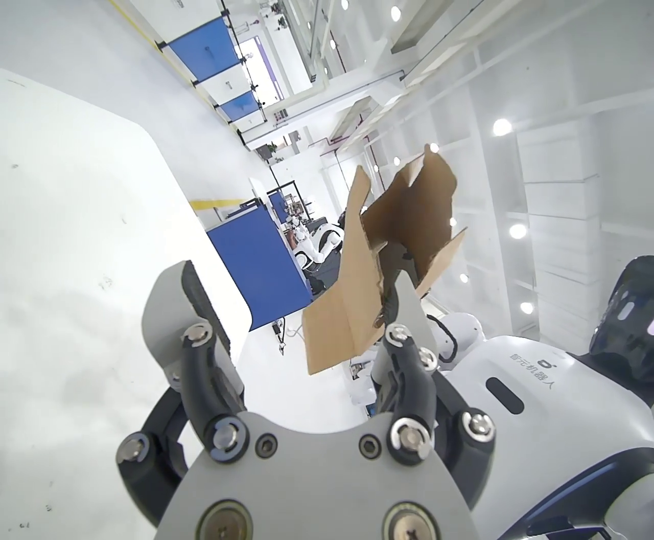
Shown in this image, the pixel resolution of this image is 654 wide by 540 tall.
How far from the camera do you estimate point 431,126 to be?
530.9 centimetres

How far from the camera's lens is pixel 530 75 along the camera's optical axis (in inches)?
121.68

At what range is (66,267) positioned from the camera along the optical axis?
0.273 meters

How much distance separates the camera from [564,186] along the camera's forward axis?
3.319 metres

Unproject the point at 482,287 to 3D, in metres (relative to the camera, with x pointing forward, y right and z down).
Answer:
(5.671, 3.862, 0.262)

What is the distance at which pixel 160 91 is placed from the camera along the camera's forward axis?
275.5 centimetres

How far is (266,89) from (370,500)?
7506 mm

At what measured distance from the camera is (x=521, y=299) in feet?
16.172

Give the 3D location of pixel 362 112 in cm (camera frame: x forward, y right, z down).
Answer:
(715.1, 131.1, -490.7)

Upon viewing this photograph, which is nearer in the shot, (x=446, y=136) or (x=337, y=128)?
(x=446, y=136)

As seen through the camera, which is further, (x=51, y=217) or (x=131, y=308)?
(x=131, y=308)

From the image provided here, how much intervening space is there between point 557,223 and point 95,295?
5342 millimetres

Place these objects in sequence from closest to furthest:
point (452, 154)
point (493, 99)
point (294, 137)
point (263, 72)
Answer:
point (493, 99), point (452, 154), point (263, 72), point (294, 137)

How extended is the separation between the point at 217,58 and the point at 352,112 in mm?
4312

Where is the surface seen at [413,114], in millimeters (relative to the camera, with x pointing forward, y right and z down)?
(5681, 2257, -3874)

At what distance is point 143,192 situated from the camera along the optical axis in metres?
0.482

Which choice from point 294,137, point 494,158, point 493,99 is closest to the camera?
point 493,99

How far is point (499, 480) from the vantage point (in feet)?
1.005

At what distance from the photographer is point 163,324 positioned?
0.279 feet

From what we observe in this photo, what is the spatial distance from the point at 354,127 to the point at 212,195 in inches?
238.83

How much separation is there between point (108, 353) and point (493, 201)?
18.834 ft

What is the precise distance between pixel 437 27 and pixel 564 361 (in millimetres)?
6117

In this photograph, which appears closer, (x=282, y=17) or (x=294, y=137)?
(x=282, y=17)
